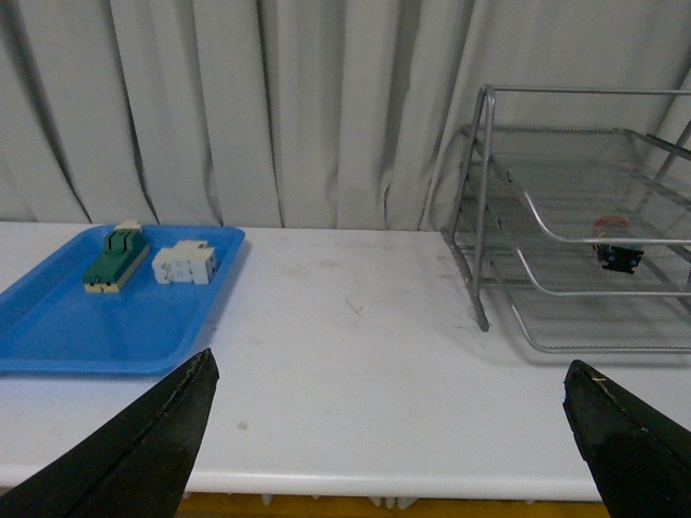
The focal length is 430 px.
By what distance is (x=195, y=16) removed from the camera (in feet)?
1.860

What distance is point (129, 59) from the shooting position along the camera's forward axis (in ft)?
1.974

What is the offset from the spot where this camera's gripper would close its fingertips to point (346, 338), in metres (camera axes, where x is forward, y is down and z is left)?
(0.411, 0.065, 0.008)

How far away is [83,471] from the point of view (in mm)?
64

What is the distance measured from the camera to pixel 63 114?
0.647m

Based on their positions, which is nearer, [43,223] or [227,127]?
[227,127]

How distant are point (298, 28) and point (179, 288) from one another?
0.390m

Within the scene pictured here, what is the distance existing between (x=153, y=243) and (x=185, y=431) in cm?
66.7

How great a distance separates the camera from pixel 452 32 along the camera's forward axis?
57.6cm

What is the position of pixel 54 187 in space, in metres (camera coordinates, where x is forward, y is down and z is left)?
(0.719, -0.132, 0.490)

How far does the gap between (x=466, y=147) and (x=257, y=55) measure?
33.5 centimetres

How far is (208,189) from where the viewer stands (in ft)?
2.384

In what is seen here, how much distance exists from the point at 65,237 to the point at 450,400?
0.676 meters

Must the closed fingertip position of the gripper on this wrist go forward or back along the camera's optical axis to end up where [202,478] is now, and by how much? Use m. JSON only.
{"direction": "forward", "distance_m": 0.252}

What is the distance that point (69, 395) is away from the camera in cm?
42.9

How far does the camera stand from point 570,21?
565mm

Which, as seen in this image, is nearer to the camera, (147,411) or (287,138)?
(147,411)

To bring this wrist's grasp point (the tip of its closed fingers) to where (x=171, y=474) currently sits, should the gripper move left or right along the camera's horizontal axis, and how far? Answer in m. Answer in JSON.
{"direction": "left", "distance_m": 0.042}

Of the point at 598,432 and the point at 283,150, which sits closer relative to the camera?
the point at 598,432

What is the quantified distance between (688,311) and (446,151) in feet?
1.286

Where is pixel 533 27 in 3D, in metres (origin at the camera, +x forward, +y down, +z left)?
(0.571, -0.319, -0.252)

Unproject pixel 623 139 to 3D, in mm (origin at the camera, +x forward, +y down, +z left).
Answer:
(651, -192, -425)

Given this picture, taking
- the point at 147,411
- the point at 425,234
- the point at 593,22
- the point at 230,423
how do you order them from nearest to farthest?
the point at 147,411 → the point at 230,423 → the point at 593,22 → the point at 425,234

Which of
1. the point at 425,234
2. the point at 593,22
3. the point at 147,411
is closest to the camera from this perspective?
the point at 147,411

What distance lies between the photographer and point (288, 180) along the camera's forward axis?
0.709 meters

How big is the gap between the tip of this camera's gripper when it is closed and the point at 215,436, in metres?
0.341

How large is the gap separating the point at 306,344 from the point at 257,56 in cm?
40.4
